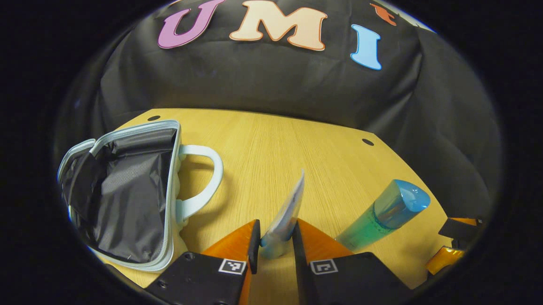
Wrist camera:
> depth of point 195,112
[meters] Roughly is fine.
0.53
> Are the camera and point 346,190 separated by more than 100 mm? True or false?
true
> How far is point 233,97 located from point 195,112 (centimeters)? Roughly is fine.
17
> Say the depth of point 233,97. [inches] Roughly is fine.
21
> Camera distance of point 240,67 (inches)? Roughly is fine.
18
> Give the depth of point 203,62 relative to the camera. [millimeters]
432
